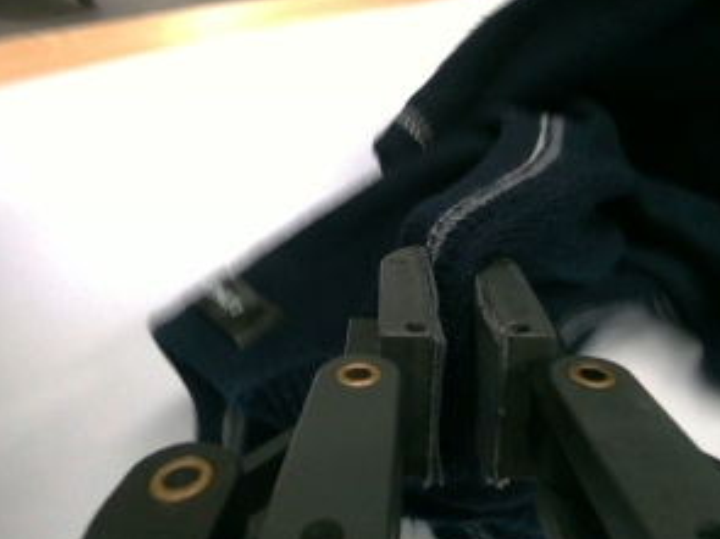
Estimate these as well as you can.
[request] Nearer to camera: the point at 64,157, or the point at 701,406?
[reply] point at 701,406
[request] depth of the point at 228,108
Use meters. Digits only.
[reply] 0.329
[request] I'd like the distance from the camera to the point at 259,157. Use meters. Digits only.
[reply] 0.301
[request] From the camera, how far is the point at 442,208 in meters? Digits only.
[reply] 0.120
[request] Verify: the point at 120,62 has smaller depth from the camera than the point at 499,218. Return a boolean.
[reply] False
